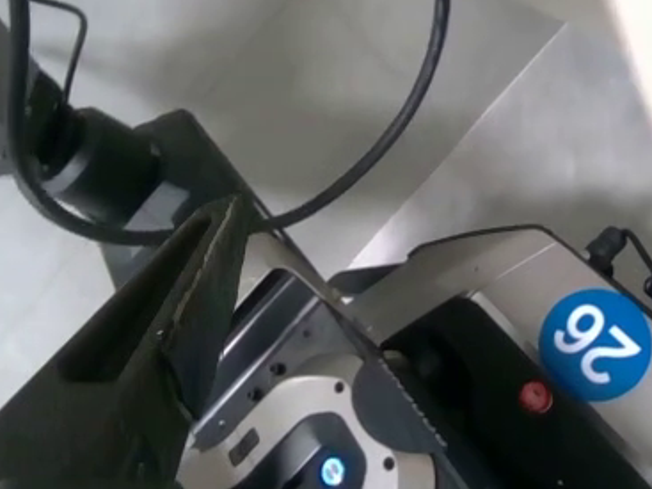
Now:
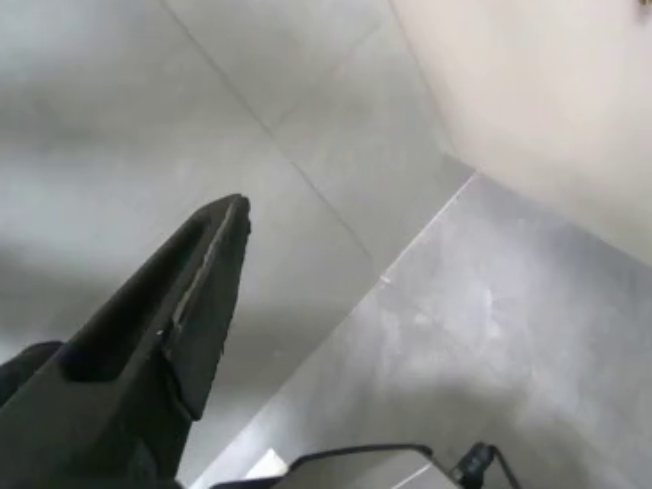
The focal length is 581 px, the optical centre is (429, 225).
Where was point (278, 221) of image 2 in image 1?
[333, 80]
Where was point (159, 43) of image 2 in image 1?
out of view
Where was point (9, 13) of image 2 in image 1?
out of view
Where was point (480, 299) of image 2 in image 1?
[563, 167]
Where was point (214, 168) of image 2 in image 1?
[255, 18]
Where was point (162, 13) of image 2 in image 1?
out of view
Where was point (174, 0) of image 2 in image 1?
out of view
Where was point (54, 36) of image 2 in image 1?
out of view
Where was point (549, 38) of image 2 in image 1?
out of view
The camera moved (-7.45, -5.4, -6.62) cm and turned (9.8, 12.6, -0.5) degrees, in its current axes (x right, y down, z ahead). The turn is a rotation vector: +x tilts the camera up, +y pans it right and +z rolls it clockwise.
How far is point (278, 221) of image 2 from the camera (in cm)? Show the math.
In image 1: (333, 80)
Lens distortion: small
Corrected for the turn = (333, 80) rotated by (-9.8, -12.6, 0.5) degrees = (200, 175)
Disparity in x = 200 - 278 = -78 px
Pixels from centre = 200 - 429 = -229 px
Depth = (focal length × move right - pixels from centre × move ahead) / disparity = (581 × (-7.45) - (-229) × (-6.62)) / (-78) = (-4328.45 - 1515.98) / (-78) = -5844.43 / (-78) = 74.9 cm
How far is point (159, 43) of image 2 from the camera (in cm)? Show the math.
In image 1: out of view, so can't triangulate
Depth by eye ≈ 55.3 cm
